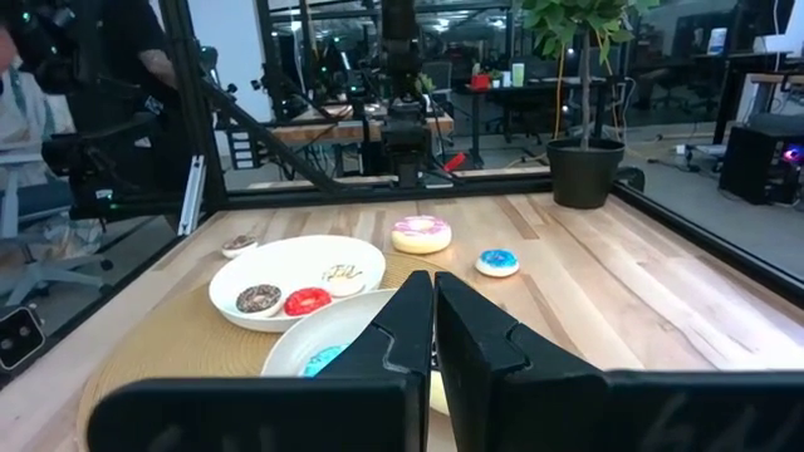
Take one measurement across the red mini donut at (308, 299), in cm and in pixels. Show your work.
Actual size ≈ 4.5 cm
Edge pixels: (284, 308), (329, 293)
Size in pixels = √((329 - 284)² + (308 - 293)²) = 47 px
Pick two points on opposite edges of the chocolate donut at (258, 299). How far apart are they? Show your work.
Actual size ≈ 4.5 cm
Edge pixels: (237, 304), (280, 293)
Size in pixels = √((280 - 237)² + (304 - 293)²) = 44 px
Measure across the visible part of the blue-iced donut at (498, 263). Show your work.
Actual size ≈ 4.8 cm
Edge pixels: (476, 263), (518, 263)
Size in pixels = 518 - 476 = 42 px
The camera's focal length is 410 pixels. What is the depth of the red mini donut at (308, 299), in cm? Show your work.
Distance = focal length · actual size / size in pixels = 410 · 4.5 / 47 = 39.3 cm
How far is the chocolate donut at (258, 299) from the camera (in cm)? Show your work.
Distance = focal length · actual size / size in pixels = 410 · 4.5 / 44 = 41.9 cm
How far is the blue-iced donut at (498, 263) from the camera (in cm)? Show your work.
Distance = focal length · actual size / size in pixels = 410 · 4.8 / 42 = 46.9 cm
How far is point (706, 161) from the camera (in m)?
3.929
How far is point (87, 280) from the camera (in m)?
2.067
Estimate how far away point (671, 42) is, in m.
4.230
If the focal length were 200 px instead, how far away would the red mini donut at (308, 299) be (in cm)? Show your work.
Distance = focal length · actual size / size in pixels = 200 · 4.5 / 47 = 19.1 cm
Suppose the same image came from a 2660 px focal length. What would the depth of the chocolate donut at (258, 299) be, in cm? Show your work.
Distance = focal length · actual size / size in pixels = 2660 · 4.5 / 44 = 272.0 cm
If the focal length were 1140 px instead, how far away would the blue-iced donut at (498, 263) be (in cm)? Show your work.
Distance = focal length · actual size / size in pixels = 1140 · 4.8 / 42 = 130.3 cm
